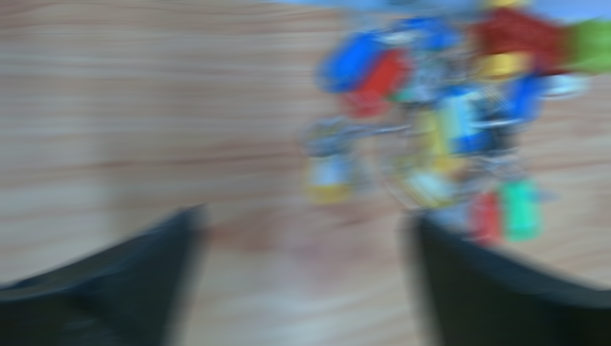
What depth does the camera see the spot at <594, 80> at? Approx. 32.5 centimetres
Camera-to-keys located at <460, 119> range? Approx. 25.0 centimetres
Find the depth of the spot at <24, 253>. Approx. 16.4 centimetres
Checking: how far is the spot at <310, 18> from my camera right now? Approx. 22.3 centimetres
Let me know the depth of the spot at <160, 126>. Approx. 18.8 centimetres
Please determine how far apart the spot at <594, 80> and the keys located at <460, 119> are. Approx. 17.9 centimetres
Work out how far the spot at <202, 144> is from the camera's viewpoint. Approx. 19.5 centimetres
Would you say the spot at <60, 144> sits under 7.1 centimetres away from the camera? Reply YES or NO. NO
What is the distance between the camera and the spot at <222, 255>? Approx. 19.7 centimetres
